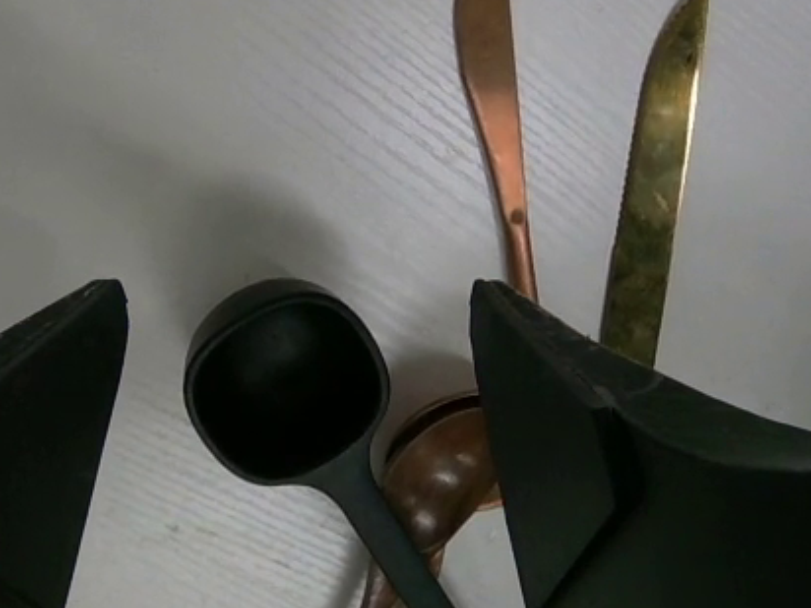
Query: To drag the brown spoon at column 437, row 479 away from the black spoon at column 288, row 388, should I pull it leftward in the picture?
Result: No.
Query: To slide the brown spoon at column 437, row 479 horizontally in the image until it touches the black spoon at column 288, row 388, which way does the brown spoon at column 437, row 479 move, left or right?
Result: Left.
